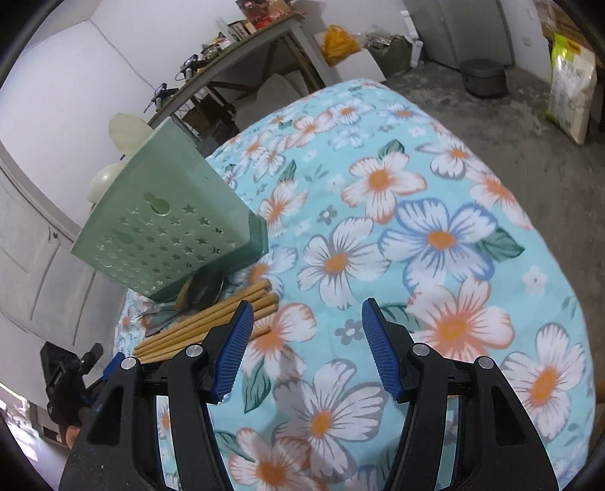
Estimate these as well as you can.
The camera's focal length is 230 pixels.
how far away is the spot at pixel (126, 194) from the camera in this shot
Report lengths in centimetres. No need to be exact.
About 13 centimetres
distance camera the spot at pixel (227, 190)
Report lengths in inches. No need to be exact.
About 8 inches
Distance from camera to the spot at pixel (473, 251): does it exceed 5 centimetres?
Yep
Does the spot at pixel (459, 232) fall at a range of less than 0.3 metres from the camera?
Yep
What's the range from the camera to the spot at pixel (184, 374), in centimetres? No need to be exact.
About 6 centimetres
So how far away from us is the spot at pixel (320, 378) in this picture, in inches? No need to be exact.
About 5 inches
